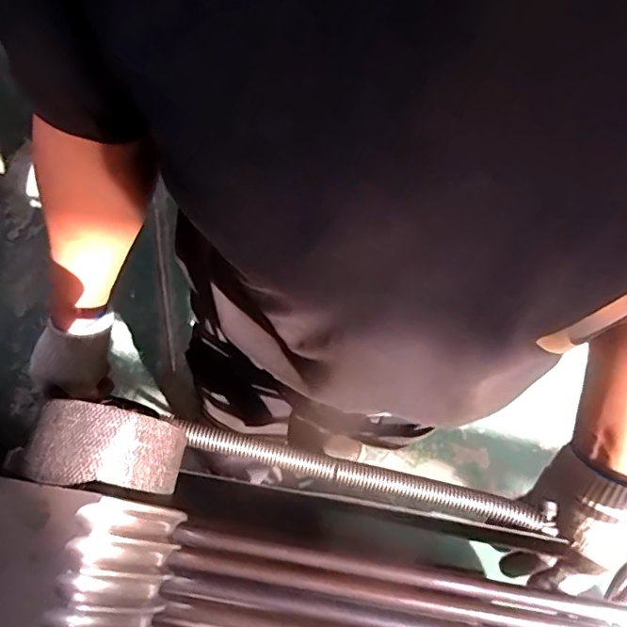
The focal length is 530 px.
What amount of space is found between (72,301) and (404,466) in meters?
1.058

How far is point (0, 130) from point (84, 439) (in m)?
1.771

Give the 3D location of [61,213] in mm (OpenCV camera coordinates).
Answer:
(-223, -89, 469)

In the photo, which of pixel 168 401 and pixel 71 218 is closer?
pixel 71 218

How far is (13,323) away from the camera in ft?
4.743

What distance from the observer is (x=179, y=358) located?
1440mm

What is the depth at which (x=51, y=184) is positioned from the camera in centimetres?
45.4

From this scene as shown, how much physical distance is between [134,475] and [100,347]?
0.388 metres

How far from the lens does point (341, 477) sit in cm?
34.3

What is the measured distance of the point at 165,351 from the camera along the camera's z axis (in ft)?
4.693

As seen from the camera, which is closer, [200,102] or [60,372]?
[200,102]

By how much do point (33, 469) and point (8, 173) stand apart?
170.7 centimetres

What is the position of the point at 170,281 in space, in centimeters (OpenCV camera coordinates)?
(-39.2, -8.7, 146.2)

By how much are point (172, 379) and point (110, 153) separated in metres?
1.057

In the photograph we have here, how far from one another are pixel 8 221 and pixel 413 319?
1537 millimetres

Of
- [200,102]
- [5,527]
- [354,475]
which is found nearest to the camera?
[5,527]

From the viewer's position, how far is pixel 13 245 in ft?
4.893

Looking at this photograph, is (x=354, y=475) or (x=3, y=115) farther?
(x=3, y=115)

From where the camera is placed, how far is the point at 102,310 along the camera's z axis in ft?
1.856

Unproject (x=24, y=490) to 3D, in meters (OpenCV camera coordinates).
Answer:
(-0.116, 0.071, 0.213)

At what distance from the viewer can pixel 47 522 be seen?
0.206 meters

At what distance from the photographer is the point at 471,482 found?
137.7 cm

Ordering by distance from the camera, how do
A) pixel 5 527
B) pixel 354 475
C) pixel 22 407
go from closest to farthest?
pixel 5 527 → pixel 354 475 → pixel 22 407
